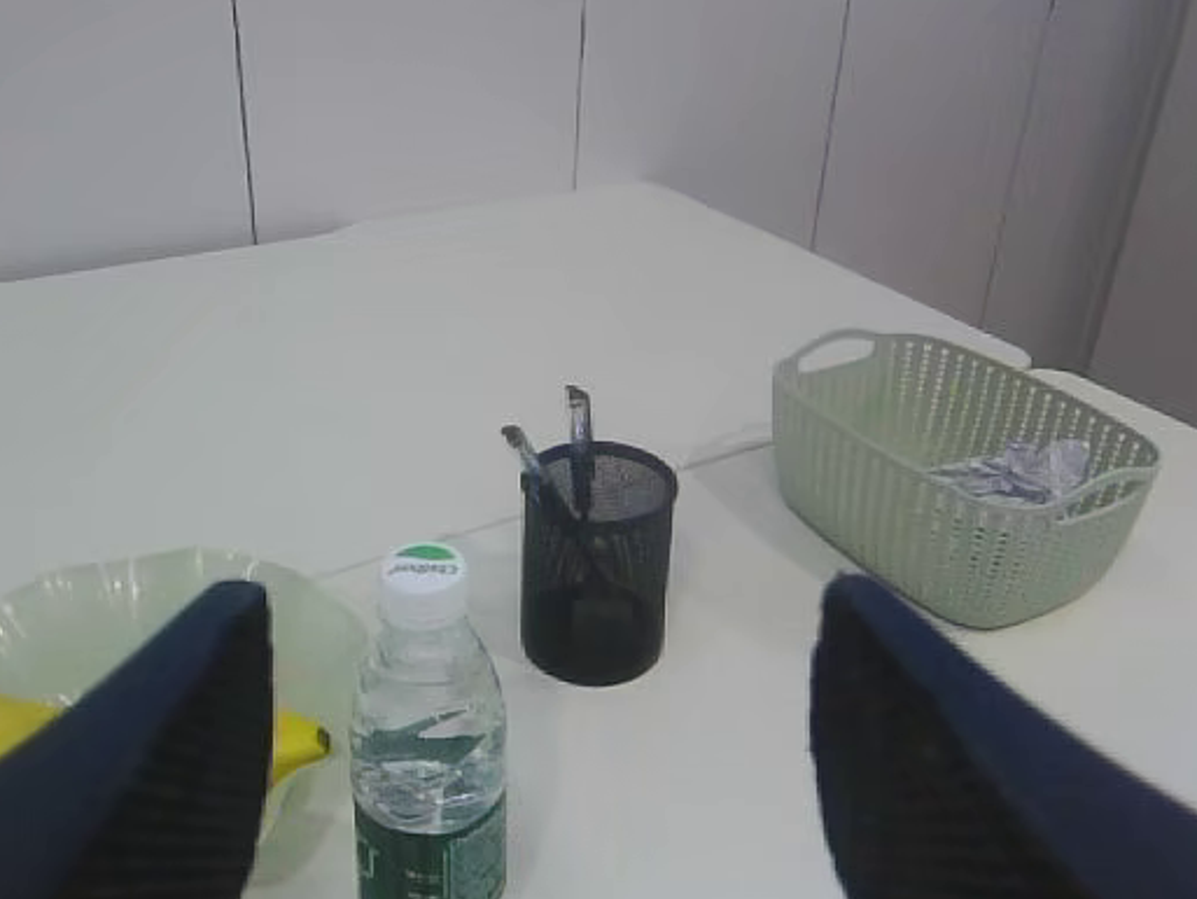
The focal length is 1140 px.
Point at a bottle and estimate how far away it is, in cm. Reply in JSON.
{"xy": [430, 708], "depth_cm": 40.8}
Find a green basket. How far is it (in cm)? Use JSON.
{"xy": [983, 405], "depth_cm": 78.9}
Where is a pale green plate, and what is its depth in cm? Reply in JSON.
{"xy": [61, 629], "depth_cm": 59.5}
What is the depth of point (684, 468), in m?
0.827
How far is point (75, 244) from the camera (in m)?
1.159
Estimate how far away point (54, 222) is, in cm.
114.0
